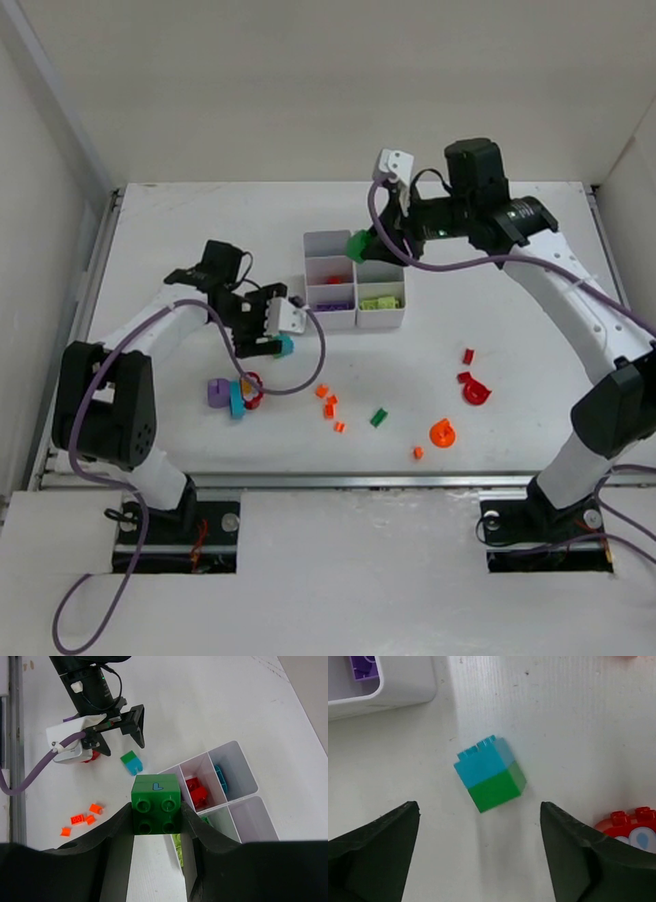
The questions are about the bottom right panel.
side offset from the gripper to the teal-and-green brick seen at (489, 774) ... 7 millimeters to the right
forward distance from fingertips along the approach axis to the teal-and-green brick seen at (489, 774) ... 31 millimeters
